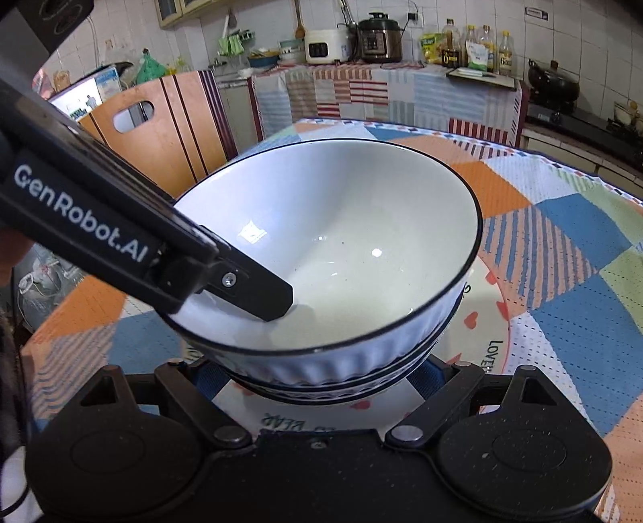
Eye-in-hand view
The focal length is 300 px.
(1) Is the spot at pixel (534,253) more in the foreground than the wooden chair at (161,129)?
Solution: yes
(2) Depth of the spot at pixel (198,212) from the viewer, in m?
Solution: approx. 0.121 meters
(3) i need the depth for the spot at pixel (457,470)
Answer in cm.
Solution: approx. 4.2 centimeters
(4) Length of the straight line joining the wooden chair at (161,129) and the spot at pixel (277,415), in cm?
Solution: approx. 62.9 centimeters
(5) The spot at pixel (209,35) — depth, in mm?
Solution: approx. 1620 millimeters
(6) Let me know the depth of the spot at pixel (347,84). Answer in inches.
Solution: approx. 44.0 inches
